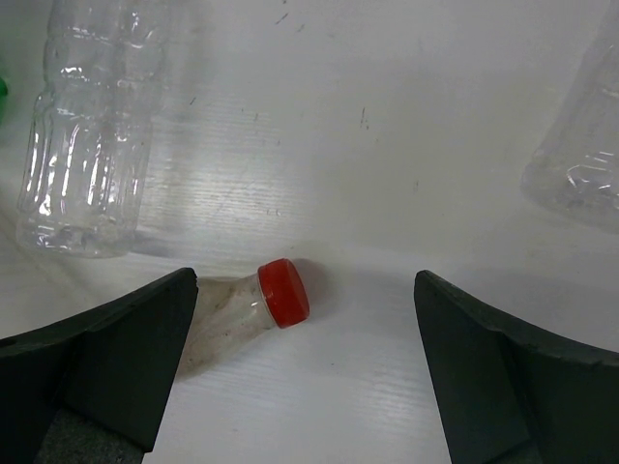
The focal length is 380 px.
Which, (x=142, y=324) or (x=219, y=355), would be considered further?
(x=219, y=355)

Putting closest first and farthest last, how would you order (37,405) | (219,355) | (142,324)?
1. (37,405)
2. (142,324)
3. (219,355)

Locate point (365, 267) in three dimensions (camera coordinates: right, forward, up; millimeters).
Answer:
(30, 244, -24)

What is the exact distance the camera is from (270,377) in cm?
25.4

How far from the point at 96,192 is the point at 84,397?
0.19 metres

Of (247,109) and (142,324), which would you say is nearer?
(142,324)

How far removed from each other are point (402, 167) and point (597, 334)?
15.5 cm

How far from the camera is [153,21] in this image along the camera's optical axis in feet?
0.85

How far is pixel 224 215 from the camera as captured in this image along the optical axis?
0.26 metres

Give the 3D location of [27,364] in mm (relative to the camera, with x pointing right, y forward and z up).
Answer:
(-49, 64, -23)

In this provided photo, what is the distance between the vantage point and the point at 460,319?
100 mm

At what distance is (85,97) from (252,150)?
0.10 meters

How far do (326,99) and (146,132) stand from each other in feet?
0.41

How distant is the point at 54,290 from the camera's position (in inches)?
10.78

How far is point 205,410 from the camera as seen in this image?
0.855ft

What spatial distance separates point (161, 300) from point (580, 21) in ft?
0.90

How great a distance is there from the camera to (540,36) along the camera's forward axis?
0.23 meters

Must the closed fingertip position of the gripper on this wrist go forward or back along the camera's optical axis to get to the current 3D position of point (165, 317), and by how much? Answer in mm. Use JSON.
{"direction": "back", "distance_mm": 29}

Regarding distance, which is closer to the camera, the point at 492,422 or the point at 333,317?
the point at 492,422

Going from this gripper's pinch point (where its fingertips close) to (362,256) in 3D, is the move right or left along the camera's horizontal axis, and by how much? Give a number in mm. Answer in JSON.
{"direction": "right", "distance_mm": 34}

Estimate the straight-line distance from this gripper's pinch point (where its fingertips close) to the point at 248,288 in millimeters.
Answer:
81

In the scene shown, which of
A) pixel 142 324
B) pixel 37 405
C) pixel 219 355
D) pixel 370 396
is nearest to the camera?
pixel 37 405

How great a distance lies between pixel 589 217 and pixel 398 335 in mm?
136

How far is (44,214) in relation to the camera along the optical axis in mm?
214

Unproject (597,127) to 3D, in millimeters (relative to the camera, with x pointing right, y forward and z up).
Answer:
(167, 224, 61)

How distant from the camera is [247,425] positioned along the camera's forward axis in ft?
0.84

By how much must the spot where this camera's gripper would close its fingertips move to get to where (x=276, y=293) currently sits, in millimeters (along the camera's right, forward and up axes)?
(-18, 64, -17)
